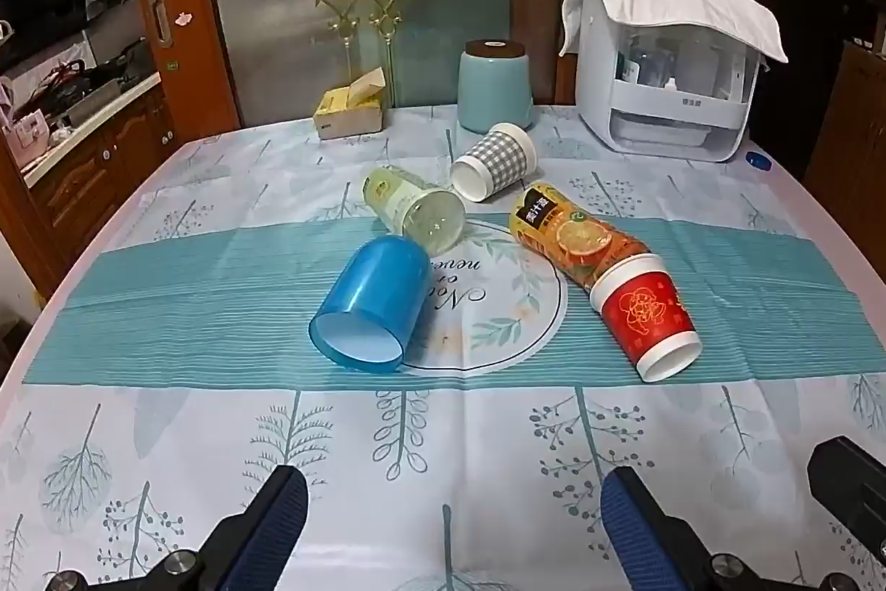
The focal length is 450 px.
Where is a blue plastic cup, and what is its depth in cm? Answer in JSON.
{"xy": [372, 306], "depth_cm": 29.7}
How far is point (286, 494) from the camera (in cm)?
10.2
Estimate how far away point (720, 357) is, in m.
0.331
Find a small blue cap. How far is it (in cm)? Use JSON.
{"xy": [758, 160], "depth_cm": 57.5}
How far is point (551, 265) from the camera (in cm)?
40.4
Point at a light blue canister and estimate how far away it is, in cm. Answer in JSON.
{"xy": [495, 86], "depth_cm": 53.5}
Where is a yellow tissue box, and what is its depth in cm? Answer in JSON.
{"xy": [352, 107], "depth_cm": 58.6}
